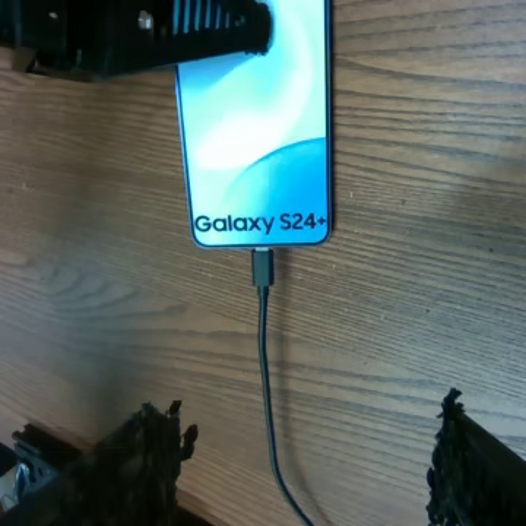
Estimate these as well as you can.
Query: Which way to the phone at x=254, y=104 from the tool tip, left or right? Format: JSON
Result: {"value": "left"}
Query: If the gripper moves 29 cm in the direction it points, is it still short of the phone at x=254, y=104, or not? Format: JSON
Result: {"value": false}
